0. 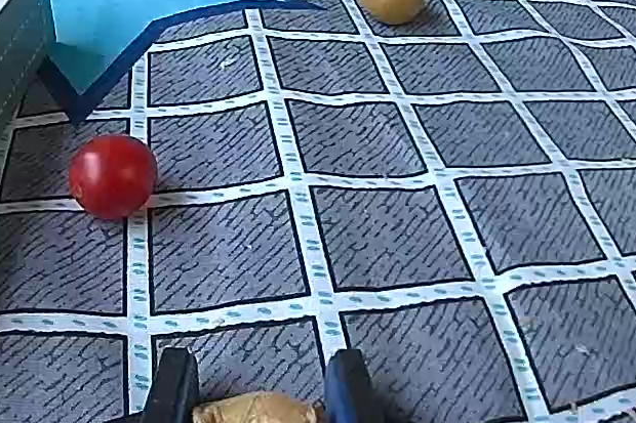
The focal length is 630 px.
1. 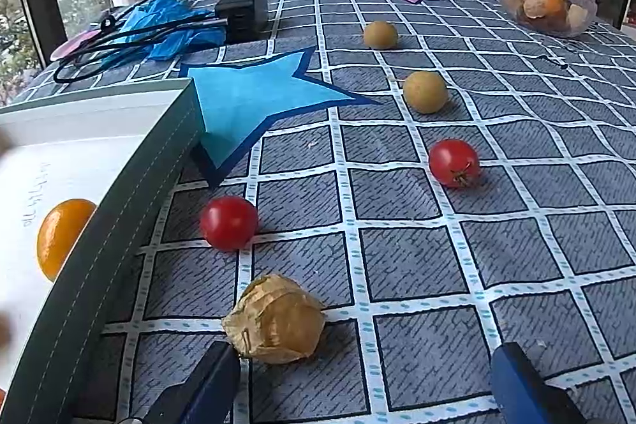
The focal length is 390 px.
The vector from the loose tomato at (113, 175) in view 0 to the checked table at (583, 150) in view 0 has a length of 14.6 cm.
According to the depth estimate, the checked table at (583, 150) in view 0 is 18.6 cm from the camera.
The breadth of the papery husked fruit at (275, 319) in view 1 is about 2.7 cm.
